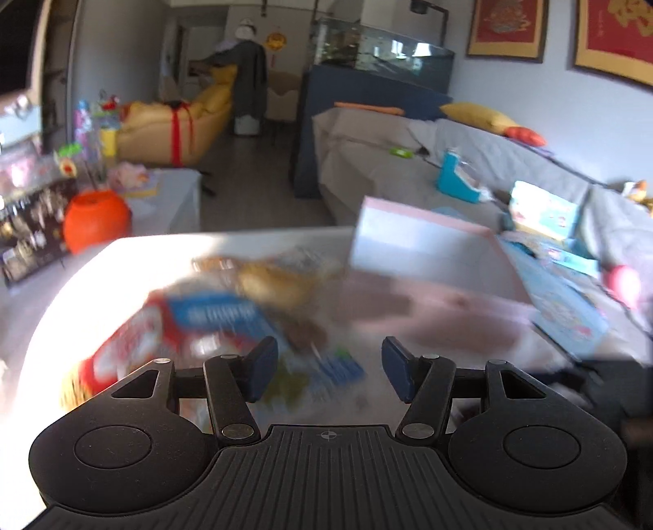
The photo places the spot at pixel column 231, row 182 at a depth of 210 cm.
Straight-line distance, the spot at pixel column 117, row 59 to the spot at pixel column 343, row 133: 313 cm.
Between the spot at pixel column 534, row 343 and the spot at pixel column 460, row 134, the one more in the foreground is the spot at pixel column 534, row 343.
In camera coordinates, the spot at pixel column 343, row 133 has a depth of 156 cm.
